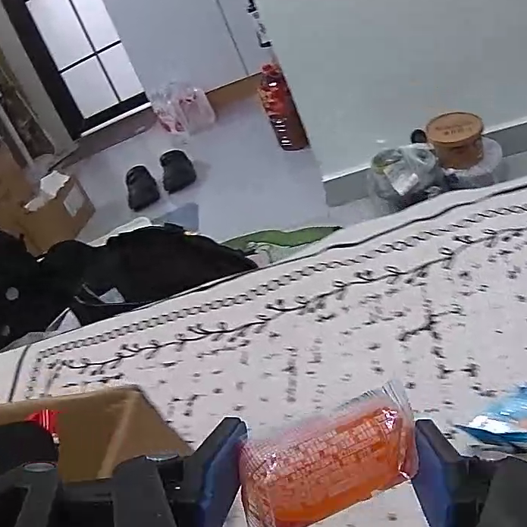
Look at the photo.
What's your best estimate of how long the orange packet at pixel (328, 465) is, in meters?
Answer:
About 0.043 m.
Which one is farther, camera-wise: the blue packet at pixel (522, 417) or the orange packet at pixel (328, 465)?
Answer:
The blue packet is more distant.
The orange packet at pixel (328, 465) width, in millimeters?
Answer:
Looks like 22 mm.
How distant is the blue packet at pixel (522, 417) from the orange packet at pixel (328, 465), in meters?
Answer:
0.173 m
